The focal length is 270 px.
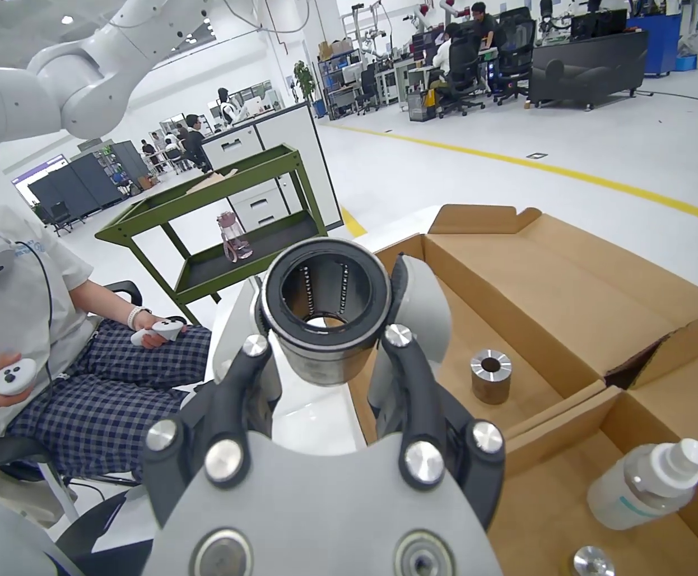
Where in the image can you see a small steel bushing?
(491, 375)

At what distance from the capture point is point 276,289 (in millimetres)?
110

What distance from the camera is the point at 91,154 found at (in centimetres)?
398.4

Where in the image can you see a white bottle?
(640, 484)

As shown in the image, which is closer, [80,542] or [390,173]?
[80,542]

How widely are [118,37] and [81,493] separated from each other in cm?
108.5

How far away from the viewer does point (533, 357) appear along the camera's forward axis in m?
0.307

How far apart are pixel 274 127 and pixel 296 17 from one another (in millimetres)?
5441

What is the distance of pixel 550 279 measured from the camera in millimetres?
361

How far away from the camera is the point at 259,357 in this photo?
84 mm

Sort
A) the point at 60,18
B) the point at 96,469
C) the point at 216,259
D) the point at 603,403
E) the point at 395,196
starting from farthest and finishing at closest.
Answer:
the point at 60,18
the point at 395,196
the point at 216,259
the point at 96,469
the point at 603,403

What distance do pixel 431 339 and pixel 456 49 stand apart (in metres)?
4.567

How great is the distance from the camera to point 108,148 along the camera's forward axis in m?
4.151

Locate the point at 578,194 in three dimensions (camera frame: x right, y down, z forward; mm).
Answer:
(1351, -547, 1552)

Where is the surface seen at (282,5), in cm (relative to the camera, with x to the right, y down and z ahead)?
(-130.7, -559.7, 471.8)

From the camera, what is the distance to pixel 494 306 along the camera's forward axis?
1.138ft

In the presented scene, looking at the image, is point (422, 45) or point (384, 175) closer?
point (384, 175)

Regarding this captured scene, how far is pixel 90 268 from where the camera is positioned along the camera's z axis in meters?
0.665

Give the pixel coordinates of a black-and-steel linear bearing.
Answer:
[326, 312]

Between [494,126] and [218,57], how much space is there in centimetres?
540.3
